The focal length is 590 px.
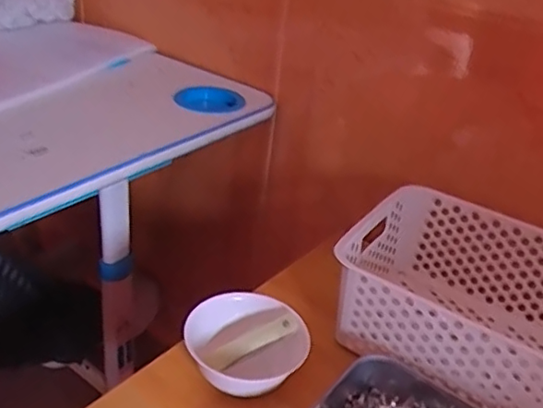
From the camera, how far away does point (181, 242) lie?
1159 mm

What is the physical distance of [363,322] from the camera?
0.571 m

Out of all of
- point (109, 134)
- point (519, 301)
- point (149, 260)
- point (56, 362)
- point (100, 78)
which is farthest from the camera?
point (149, 260)

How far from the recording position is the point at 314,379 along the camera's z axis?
56.5cm

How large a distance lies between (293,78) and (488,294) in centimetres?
36.8

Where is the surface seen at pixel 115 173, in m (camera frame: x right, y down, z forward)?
(-0.161, -0.032, 0.597)

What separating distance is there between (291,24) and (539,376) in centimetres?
51.7

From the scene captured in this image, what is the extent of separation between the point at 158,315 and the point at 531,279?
0.764 meters

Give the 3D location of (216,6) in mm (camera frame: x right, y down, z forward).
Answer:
(-82, -291, 861)

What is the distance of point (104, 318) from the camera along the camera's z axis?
92.9 cm

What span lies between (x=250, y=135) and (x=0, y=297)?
18.78 inches

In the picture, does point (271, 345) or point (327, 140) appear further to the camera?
point (327, 140)

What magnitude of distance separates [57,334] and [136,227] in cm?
25.2

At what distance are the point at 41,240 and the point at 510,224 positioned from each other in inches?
37.67

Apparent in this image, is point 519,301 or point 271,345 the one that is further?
point 519,301

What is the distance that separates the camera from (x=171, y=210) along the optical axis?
111.3 centimetres

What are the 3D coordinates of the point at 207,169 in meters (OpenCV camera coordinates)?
(-0.115, -0.063, 1.056)

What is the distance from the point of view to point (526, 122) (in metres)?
0.645

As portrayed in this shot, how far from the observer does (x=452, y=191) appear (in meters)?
0.732

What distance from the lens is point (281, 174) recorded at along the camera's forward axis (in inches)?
35.34

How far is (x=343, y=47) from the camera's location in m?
0.745

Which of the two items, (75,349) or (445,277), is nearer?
(445,277)

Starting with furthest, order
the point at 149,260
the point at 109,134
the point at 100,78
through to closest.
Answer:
the point at 149,260 > the point at 109,134 > the point at 100,78
